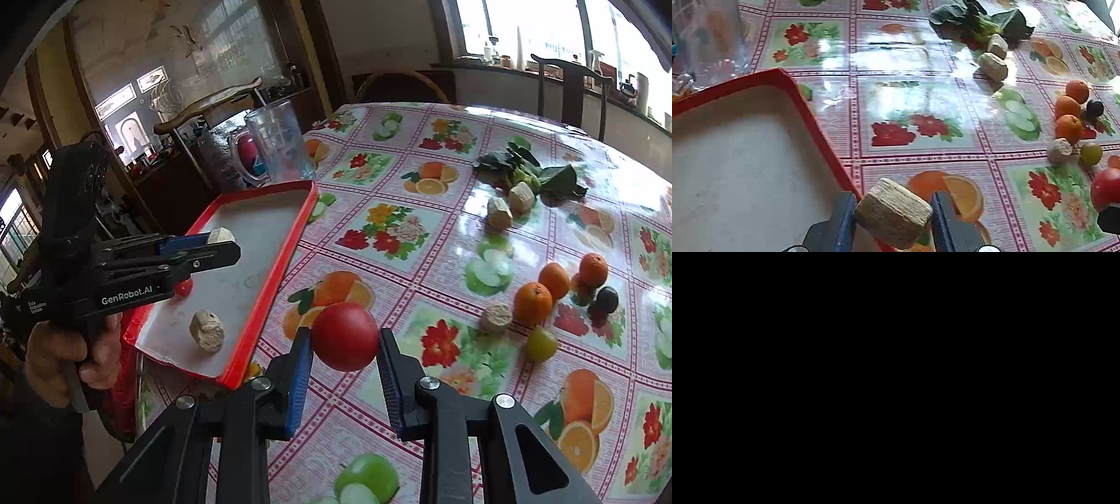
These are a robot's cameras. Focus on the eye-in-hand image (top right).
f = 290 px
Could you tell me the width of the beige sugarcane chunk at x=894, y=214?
1.1in
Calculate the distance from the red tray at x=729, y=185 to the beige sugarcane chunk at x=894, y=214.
6.6in
